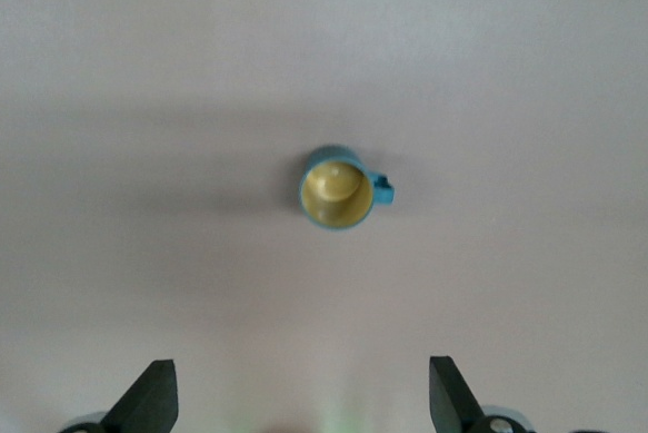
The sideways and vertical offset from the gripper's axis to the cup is 2.6 cm to the right and 3.8 cm up.
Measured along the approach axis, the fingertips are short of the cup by 38.5 cm.
